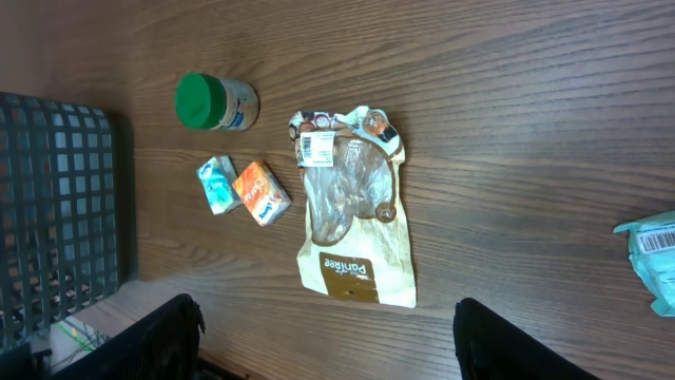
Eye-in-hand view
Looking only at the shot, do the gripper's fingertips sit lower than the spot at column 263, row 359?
no
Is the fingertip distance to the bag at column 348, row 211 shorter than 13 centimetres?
no
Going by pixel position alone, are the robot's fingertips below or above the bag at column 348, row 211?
below
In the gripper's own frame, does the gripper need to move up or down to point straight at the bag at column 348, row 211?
down
